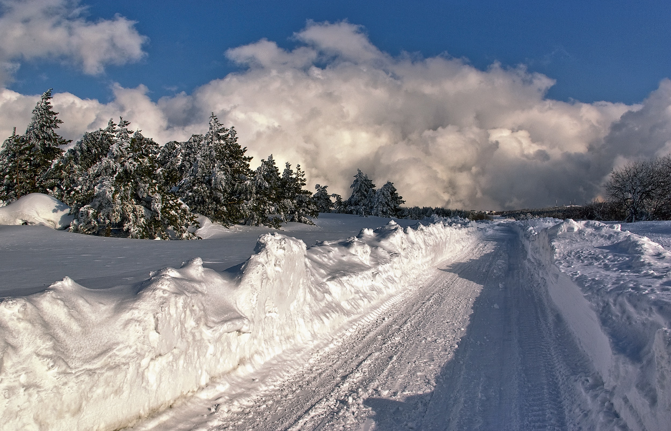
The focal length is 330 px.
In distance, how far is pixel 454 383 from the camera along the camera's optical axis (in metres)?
4.04

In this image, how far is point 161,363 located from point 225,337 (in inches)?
31.6

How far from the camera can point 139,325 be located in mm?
3256

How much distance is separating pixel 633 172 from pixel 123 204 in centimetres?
5509

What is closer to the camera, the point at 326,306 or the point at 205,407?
the point at 205,407

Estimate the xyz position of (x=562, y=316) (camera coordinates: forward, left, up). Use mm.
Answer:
(6457, -4380, -1944)

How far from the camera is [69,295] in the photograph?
10.0ft

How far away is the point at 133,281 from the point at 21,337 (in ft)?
11.9

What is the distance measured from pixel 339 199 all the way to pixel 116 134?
151ft

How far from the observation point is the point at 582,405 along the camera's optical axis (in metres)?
3.51

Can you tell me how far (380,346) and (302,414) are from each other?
1977 millimetres

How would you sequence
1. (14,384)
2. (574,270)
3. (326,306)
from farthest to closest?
(574,270) > (326,306) > (14,384)

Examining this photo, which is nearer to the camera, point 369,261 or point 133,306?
point 133,306

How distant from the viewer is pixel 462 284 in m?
9.45

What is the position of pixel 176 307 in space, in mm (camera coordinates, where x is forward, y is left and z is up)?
(3529, 1680, -977)

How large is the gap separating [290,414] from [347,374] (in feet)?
3.25

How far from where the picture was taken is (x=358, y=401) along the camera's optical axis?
363cm

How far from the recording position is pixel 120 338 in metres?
3.12

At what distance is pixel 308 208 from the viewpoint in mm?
30422

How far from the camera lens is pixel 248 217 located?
81.3 feet

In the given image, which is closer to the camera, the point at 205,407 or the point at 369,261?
the point at 205,407

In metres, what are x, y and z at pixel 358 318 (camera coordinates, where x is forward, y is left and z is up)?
(6.33, -0.44, -1.96)

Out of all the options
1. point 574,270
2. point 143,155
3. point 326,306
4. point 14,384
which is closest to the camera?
point 14,384
